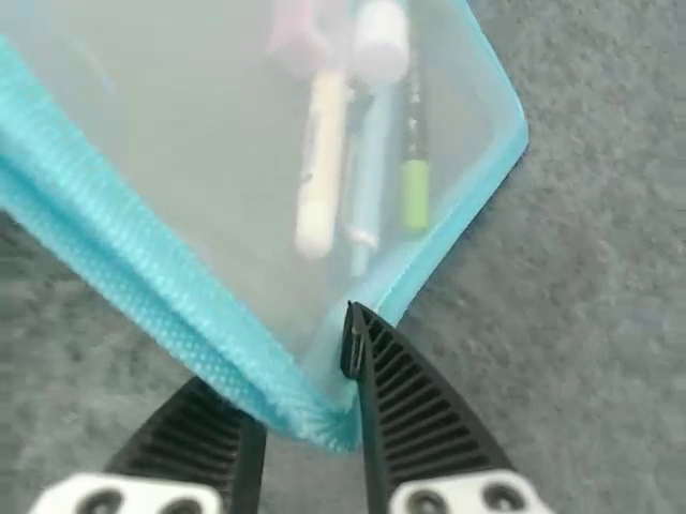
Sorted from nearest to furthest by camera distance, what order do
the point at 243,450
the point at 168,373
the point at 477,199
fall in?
1. the point at 243,450
2. the point at 168,373
3. the point at 477,199

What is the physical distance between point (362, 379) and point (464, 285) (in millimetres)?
115

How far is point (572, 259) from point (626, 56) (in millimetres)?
125

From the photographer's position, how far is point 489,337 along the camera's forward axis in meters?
0.216

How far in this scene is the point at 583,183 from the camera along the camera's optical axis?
248 millimetres

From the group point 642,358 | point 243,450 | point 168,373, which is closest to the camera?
point 243,450

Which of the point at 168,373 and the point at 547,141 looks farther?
the point at 547,141

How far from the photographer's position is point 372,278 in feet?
0.561

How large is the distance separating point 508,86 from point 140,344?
201mm

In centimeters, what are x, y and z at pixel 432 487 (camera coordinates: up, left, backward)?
(-3.6, -1.2, -7.6)

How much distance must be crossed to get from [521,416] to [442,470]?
0.490 feet

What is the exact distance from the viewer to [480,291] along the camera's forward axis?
21.8cm

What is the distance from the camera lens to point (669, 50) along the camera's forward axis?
278 millimetres

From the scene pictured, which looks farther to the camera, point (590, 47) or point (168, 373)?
point (590, 47)

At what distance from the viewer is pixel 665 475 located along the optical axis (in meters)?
0.233

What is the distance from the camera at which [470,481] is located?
7.7 cm

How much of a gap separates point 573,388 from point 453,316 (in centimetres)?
6.9

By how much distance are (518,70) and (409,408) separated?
0.206m

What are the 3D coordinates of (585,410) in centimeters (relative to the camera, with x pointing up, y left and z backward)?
(-7.1, -10.8, -22.5)

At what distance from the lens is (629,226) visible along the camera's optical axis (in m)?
0.250

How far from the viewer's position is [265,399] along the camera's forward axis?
9.8cm

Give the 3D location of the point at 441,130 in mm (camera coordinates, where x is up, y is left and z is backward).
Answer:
(53, -36, -200)

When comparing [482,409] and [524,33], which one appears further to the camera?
[524,33]
